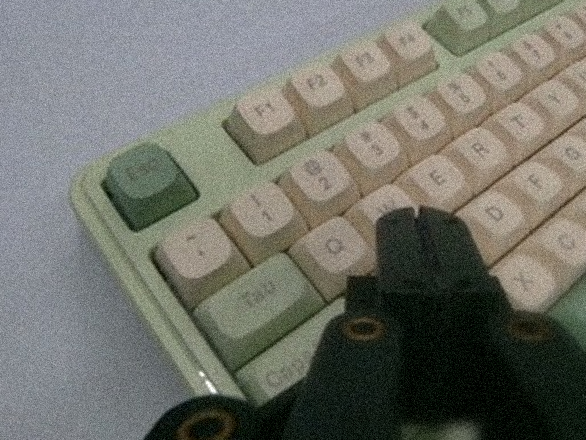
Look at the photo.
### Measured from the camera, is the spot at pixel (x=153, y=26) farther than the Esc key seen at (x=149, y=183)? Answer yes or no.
Yes

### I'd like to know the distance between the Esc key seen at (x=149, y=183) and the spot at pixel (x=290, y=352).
Approximately 5.7cm

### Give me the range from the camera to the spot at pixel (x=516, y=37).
Approximately 17.8cm

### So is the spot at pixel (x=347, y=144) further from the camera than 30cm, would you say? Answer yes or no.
No

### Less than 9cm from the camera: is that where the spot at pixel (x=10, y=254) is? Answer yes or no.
No

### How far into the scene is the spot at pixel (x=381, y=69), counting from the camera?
Approximately 15.8cm

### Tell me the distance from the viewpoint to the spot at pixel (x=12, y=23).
Approximately 23.6cm

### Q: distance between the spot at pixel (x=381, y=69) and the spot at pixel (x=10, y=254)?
Approximately 13.2cm

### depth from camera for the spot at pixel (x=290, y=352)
Approximately 11.6cm

